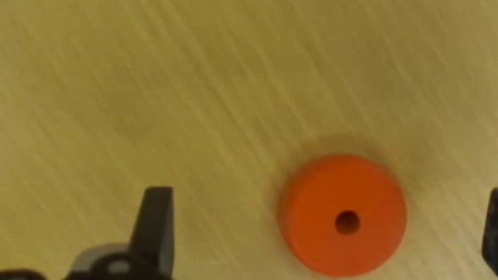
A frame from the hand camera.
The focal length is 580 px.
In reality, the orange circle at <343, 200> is 3.8cm wide.
